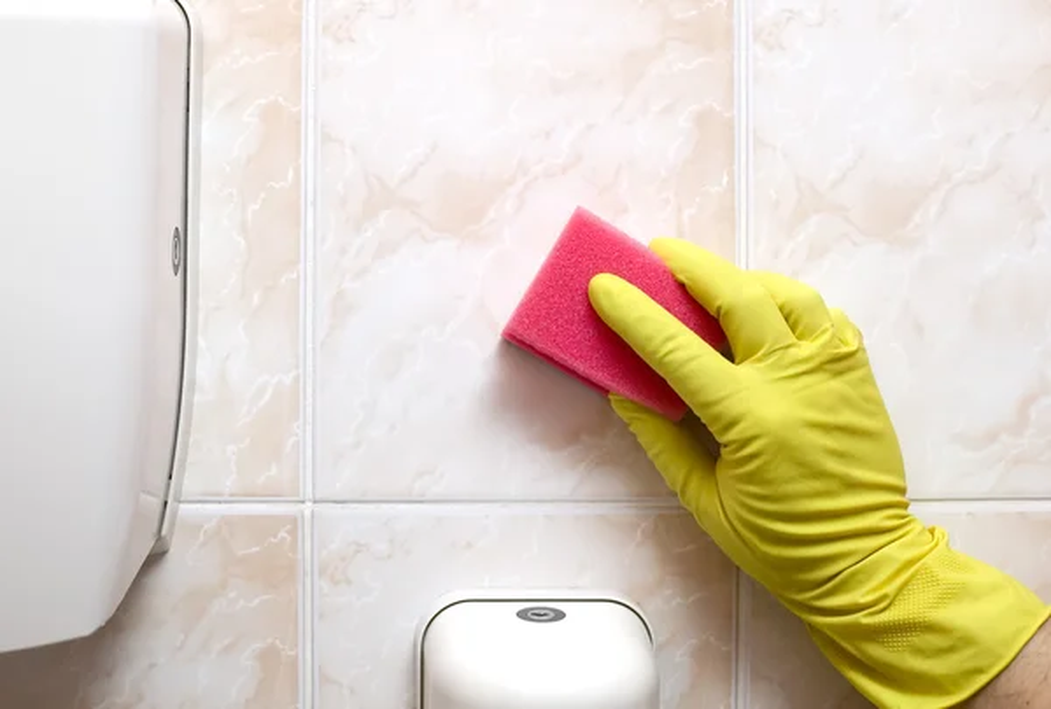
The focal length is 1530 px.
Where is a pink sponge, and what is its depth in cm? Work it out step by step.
Position in the image: (582, 328)
Edges: (549, 254), (685, 412)
Span in the image = √((685 − 549)² + (412 − 254)²) = 208 px
Actual span ≈ 9.0 cm
Depth = focal length × actual span / span in the image = 1530 × 9.0 / 208 = 66.2 cm
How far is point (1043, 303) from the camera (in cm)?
71.1
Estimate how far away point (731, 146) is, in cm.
69.9
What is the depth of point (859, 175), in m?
0.704
